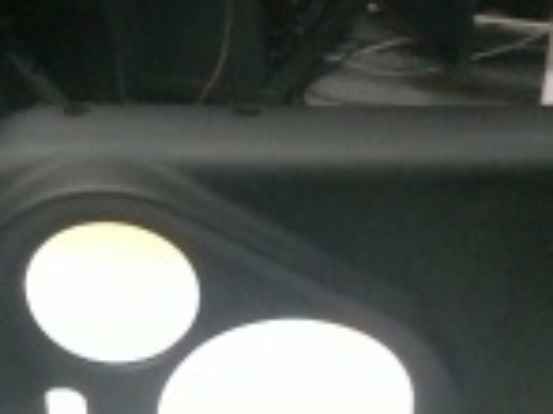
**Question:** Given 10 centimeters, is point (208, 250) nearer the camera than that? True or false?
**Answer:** true

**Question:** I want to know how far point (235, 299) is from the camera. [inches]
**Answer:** about 3.2 inches

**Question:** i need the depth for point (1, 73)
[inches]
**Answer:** about 62.6 inches

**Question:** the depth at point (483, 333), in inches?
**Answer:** about 3.4 inches

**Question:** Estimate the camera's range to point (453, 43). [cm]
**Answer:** about 176.1 centimeters

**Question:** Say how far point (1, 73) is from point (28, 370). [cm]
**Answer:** about 161.6 centimeters

